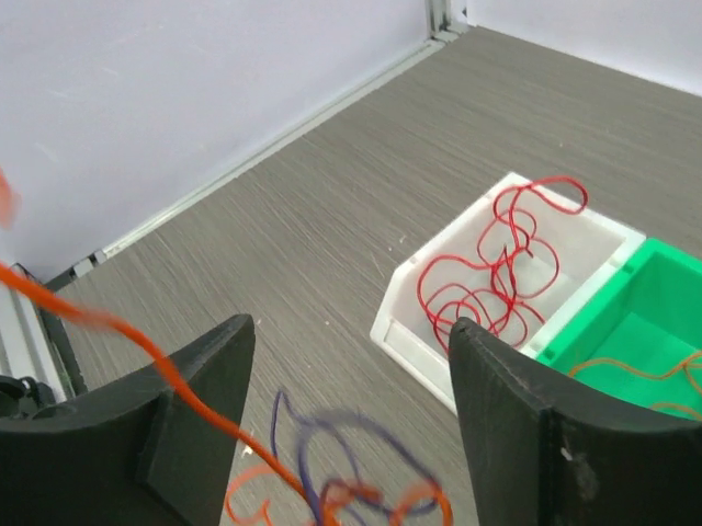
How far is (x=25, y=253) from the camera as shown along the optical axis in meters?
0.601

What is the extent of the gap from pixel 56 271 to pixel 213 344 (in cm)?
62.9

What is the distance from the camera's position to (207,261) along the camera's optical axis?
1.752 feet

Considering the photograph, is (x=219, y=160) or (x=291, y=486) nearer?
(x=291, y=486)

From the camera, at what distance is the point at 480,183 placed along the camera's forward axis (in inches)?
20.33

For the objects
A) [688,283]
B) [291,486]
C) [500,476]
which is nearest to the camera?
[500,476]

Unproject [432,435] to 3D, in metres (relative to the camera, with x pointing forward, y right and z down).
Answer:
(0.360, 0.063, 0.132)

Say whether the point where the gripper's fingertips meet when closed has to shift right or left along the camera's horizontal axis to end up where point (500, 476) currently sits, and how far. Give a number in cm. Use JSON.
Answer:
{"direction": "right", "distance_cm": 3.1}

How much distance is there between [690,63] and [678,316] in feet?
1.169

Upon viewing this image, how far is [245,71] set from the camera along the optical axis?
0.652 meters

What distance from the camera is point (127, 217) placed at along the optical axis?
657 mm

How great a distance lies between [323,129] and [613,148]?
1.163 feet

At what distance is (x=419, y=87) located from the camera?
2.160 feet

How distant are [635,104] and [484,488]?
0.577 metres

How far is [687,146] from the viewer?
1.591 feet

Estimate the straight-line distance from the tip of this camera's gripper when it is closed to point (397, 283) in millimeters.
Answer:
223

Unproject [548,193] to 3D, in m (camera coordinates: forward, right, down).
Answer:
(0.379, 0.159, -0.056)

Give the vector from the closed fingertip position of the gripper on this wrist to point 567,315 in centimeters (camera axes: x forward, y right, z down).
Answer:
(16.4, 14.5, 1.5)

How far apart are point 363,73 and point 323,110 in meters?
0.118

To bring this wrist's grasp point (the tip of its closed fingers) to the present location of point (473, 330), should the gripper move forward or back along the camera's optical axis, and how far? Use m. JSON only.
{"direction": "back", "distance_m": 0.025}

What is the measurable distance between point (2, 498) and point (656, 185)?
1.782 ft

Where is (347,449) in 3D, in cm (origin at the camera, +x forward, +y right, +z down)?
(36.8, -0.3, 14.6)

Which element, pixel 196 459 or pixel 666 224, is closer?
pixel 196 459

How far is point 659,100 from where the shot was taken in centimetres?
53.6

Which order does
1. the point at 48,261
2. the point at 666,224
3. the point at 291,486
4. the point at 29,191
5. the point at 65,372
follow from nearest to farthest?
the point at 291,486 → the point at 666,224 → the point at 65,372 → the point at 29,191 → the point at 48,261

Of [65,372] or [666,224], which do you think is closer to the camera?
[666,224]

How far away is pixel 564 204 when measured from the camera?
37.0cm
